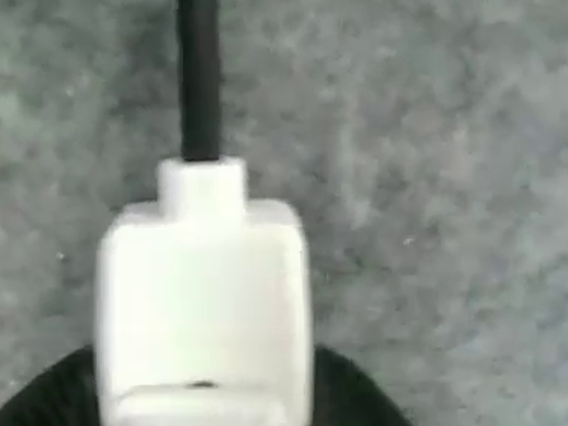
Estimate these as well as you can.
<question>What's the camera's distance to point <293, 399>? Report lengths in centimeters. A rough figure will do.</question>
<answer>Somewhere near 10cm.</answer>
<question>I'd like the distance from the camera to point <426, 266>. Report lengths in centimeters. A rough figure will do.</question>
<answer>The depth is 11cm.</answer>
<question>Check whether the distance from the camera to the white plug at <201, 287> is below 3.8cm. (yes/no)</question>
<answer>No.</answer>
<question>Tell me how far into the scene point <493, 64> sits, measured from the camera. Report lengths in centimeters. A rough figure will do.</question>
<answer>That's 10cm.</answer>
